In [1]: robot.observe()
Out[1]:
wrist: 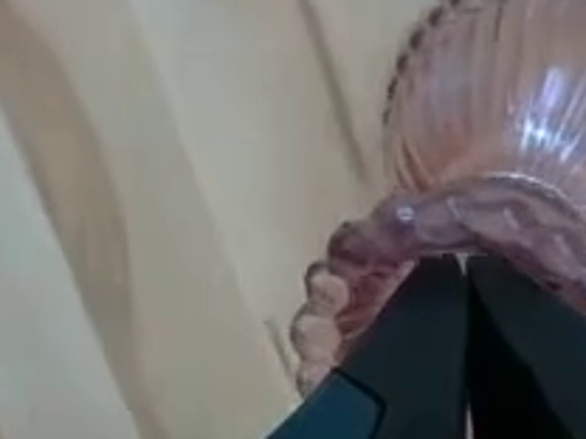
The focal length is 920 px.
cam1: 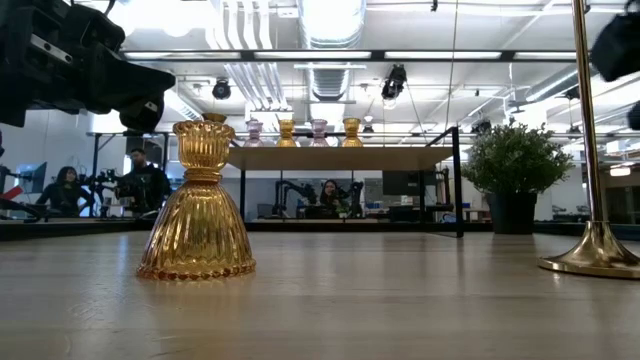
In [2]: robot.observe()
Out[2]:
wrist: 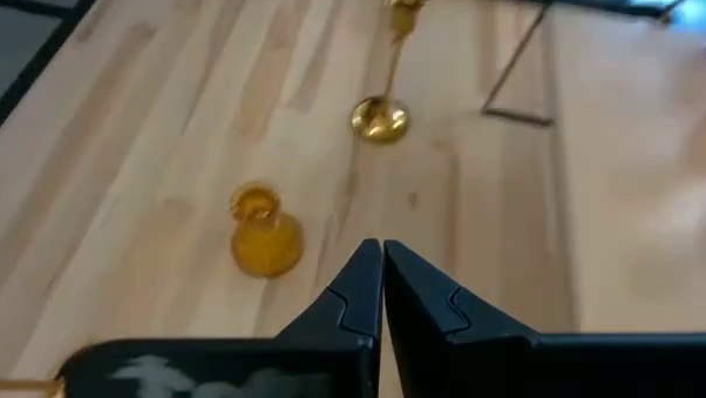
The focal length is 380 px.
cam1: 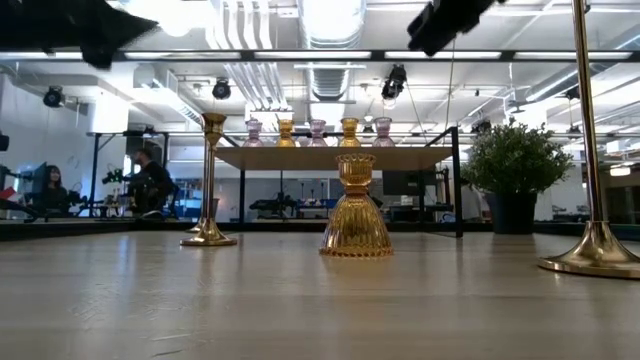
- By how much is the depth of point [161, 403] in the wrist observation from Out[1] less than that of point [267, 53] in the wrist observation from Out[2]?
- 244 mm
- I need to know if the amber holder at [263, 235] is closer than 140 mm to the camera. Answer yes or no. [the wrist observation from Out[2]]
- no
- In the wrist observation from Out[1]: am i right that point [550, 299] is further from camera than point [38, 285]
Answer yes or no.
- no
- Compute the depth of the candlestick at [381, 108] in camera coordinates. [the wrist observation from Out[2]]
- 442 mm
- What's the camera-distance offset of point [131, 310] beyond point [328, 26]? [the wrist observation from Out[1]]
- 44 mm
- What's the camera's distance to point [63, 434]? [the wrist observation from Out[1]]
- 250 mm
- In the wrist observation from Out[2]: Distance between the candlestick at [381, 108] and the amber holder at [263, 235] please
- 211 mm
